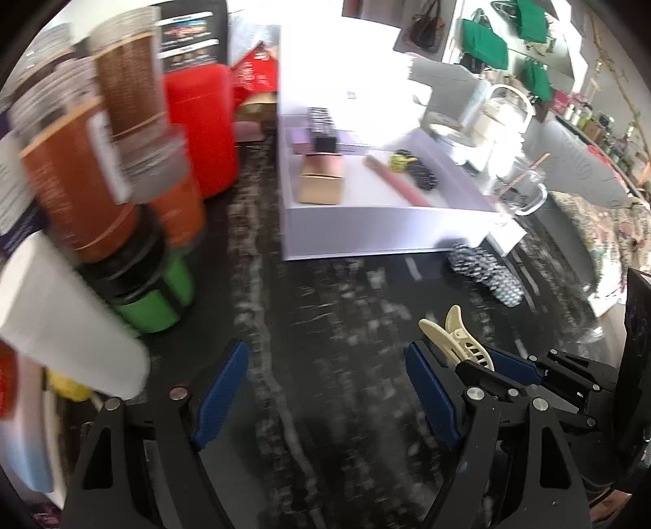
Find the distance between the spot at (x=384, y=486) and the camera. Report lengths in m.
About 0.121 m.
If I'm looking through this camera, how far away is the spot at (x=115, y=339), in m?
About 0.117 m.
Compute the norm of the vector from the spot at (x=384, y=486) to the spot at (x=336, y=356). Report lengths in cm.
About 10.6 cm.
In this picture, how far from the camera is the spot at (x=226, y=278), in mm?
About 205 mm.
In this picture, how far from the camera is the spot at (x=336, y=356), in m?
About 0.176 m.
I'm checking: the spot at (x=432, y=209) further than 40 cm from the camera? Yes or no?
No.
